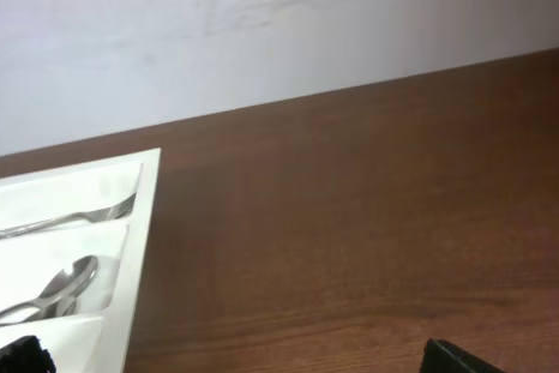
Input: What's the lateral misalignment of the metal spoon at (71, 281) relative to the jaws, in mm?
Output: left 137 mm
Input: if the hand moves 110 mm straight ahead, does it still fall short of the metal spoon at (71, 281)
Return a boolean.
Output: true
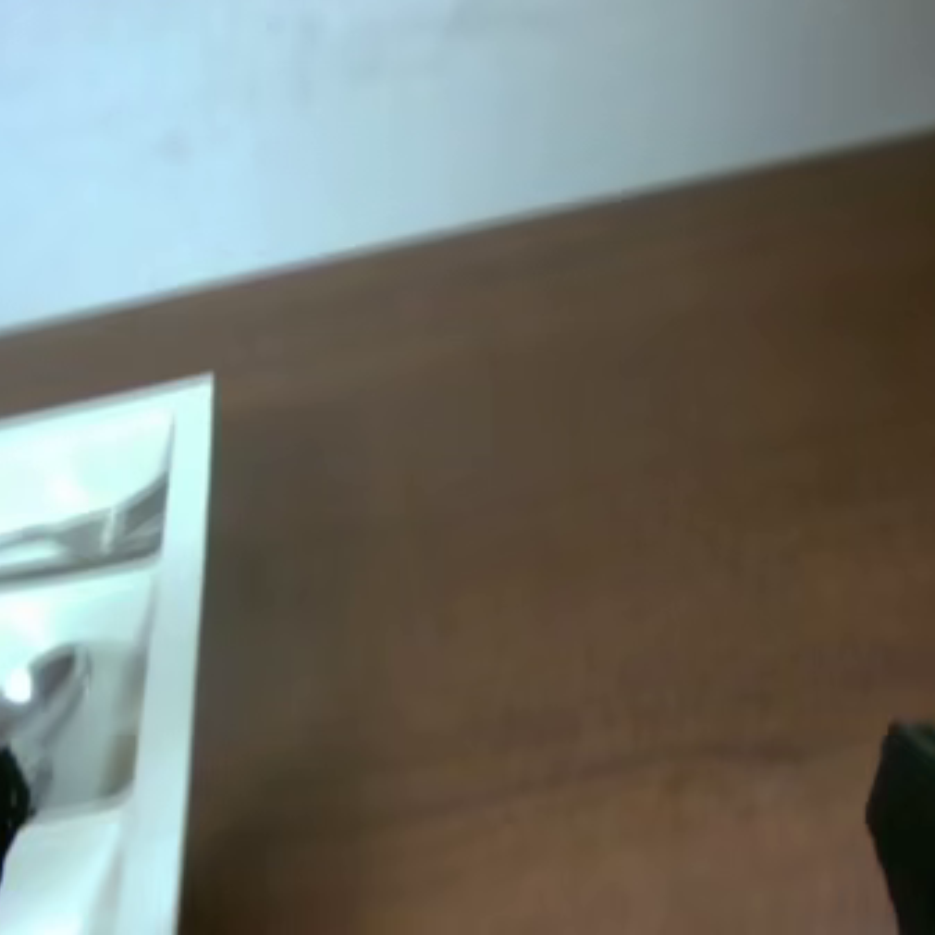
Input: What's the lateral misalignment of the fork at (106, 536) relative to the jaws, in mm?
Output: left 160 mm
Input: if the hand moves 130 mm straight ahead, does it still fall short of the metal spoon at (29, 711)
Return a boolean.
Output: true
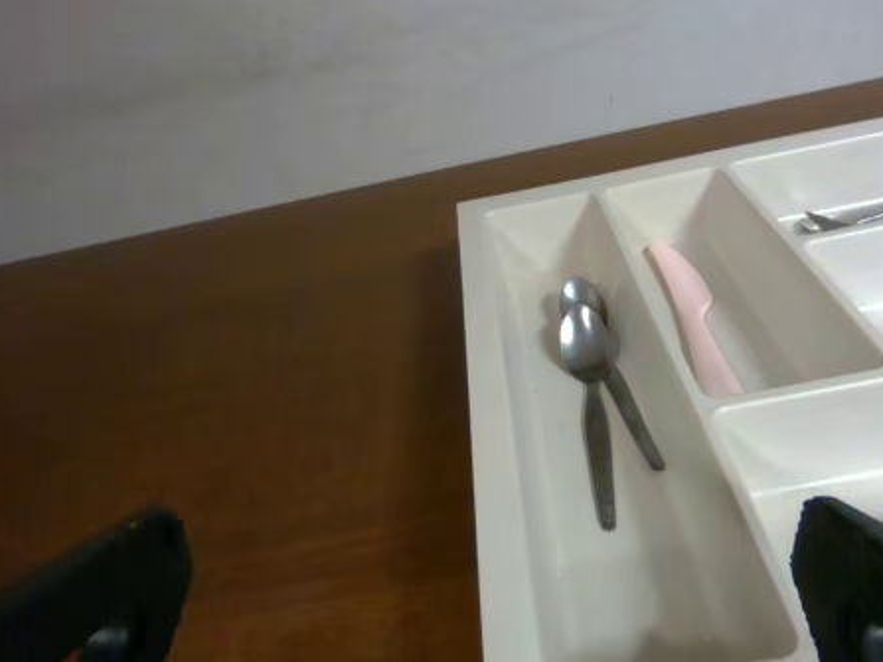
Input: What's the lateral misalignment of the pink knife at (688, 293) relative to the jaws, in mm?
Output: right 116 mm
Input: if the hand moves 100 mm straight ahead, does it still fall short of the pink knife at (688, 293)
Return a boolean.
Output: true
